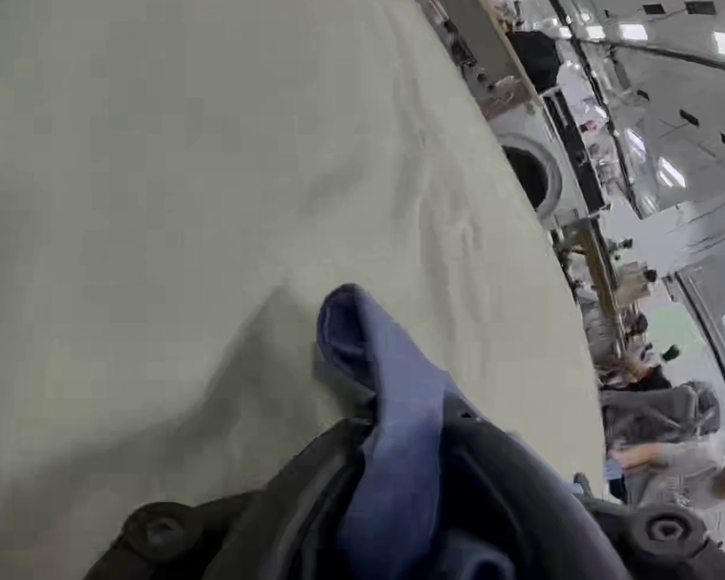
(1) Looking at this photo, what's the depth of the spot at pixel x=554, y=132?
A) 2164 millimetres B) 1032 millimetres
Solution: B)
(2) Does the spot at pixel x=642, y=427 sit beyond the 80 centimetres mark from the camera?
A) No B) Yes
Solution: B)
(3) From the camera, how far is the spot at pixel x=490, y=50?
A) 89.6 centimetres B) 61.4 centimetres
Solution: A)
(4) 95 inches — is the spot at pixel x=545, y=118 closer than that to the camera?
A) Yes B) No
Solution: A)
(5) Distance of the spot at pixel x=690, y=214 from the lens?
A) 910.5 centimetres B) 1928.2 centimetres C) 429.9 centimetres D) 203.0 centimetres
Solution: C)
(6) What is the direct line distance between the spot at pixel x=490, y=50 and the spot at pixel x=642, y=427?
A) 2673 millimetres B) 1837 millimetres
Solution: B)
